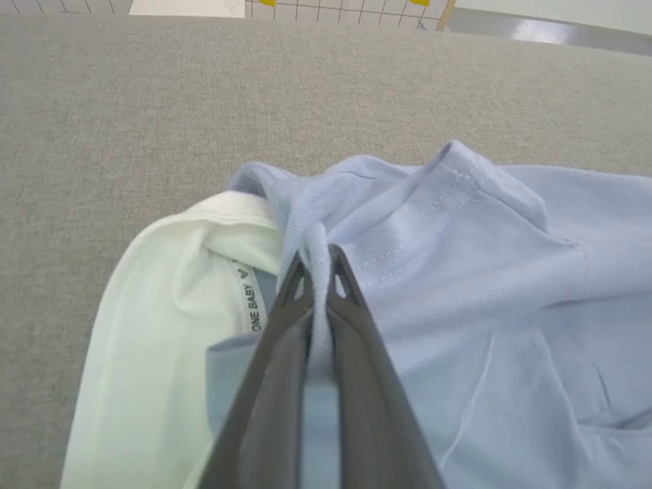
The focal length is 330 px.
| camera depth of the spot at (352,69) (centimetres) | 25 |
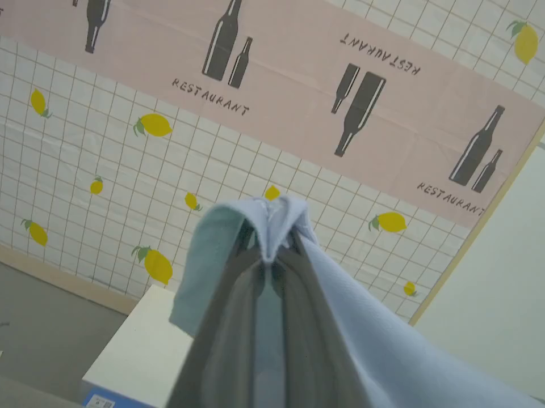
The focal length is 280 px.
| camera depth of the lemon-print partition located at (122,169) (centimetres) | 64 |
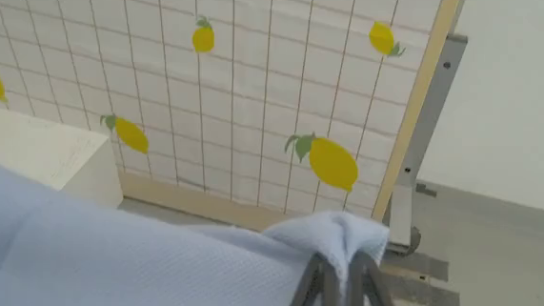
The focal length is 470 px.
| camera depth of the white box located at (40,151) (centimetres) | 80 |
